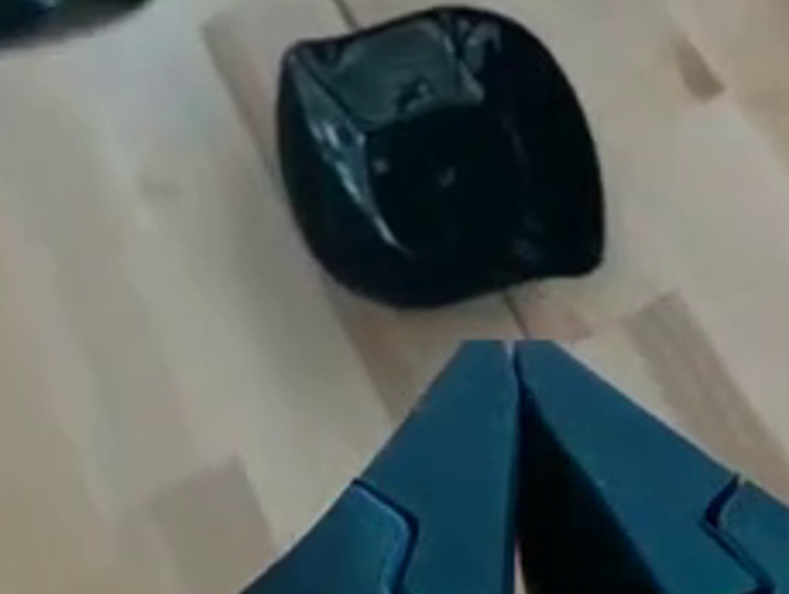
The width across the rounded plate near (440,159) works out to 0.09 meters.
From the lens, the rounded plate near (440,159) is about 0.31 meters away.
